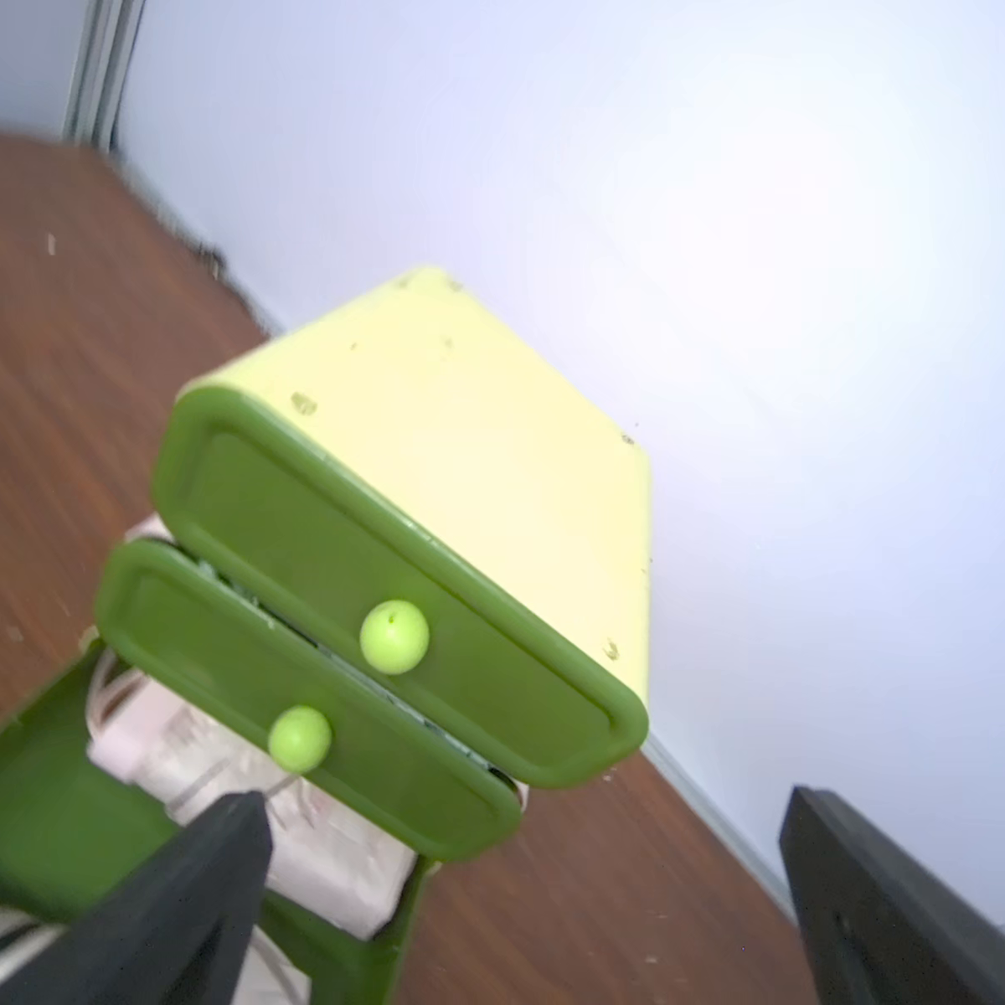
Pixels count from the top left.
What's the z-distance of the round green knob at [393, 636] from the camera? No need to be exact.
About 20 centimetres.
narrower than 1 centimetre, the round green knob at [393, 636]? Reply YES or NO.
NO
